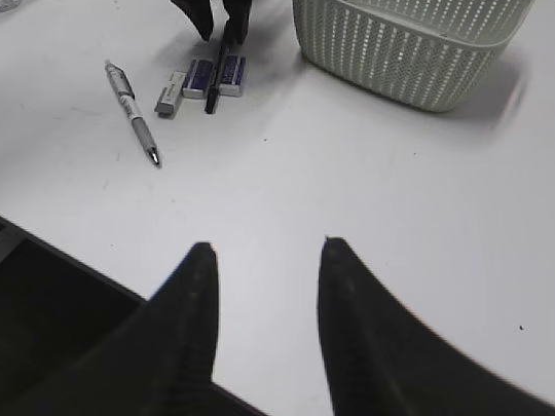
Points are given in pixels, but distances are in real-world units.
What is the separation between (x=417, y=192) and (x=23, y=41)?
0.42 metres

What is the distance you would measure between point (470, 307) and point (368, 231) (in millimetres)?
88

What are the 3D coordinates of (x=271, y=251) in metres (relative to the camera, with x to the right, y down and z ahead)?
(-0.004, 0.032, 0.380)

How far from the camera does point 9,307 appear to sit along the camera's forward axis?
1135mm

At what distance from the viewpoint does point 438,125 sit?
0.46 metres

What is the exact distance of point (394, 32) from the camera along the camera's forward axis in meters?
0.41

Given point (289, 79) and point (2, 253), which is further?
point (2, 253)

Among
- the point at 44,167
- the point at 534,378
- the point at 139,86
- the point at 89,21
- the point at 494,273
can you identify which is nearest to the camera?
the point at 534,378

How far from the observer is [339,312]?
0.322 feet

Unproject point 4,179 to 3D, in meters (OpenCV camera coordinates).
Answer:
(-0.222, -0.024, 0.413)

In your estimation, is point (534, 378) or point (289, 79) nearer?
point (534, 378)

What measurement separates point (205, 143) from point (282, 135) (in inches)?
2.71

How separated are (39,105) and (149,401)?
0.46m

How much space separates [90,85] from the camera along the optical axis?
1.563 feet

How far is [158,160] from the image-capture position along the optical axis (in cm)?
42.4

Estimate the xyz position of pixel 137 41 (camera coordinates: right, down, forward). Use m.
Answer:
(-0.146, -0.173, 0.516)

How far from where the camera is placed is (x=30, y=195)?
0.40 meters

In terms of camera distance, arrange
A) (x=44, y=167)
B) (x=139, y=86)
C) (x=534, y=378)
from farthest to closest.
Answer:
1. (x=139, y=86)
2. (x=44, y=167)
3. (x=534, y=378)

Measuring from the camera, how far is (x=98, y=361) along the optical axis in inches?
2.89

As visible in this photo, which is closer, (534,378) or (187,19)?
(534,378)

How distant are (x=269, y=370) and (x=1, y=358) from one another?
953 millimetres

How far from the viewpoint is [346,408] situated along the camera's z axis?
0.313 ft
